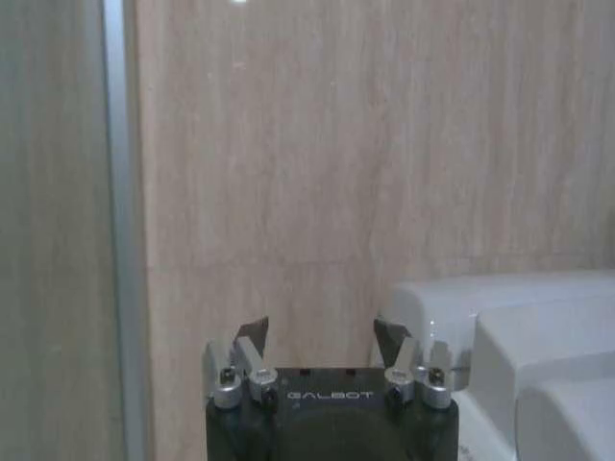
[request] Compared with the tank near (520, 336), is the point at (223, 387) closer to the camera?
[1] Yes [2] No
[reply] [1]
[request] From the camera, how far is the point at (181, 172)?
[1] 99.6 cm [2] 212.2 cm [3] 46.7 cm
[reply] [3]
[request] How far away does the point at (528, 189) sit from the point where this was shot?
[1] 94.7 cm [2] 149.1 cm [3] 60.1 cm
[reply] [3]
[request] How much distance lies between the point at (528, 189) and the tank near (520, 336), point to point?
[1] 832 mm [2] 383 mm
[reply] [2]
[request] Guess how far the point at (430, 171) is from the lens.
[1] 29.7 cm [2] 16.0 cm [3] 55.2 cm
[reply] [3]
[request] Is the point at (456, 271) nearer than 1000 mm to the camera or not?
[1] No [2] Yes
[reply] [2]
